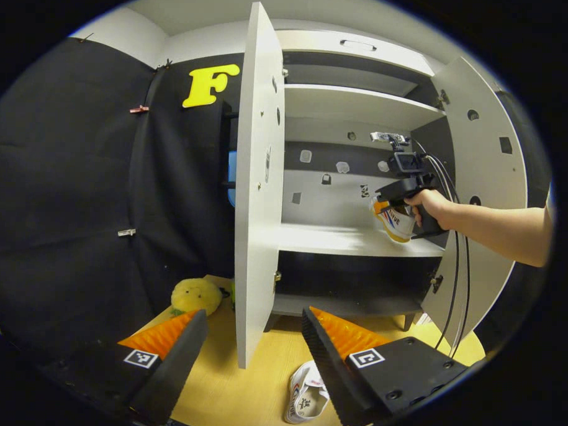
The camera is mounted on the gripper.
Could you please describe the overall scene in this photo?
A white cabinet stands with its doors open in front of walls partly covered in black cloth, with a yellow letter F hanging to the left. On the right, a person's hand holds a black gripper device with a shoe at one of the shelves. Another shoe and a yellow plush-looking object are on the floor, and the camera's own gripper jaws with orange fingertips show at the bottom.
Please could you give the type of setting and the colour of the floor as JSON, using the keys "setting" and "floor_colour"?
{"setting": "indoors", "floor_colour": "yellow-brown"}
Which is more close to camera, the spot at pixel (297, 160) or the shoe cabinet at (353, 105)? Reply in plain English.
For the spot at pixel (297, 160) versus the shoe cabinet at (353, 105), closer to the camera is the shoe cabinet at (353, 105).
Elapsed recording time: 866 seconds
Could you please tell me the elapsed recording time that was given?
The elapsed recording time given is 866 seconds.
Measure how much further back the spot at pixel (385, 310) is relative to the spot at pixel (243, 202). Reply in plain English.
The spot at pixel (385, 310) is farther from the camera than the spot at pixel (243, 202) by 25.9 centimetres.
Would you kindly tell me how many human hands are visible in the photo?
There is one human hand visible.
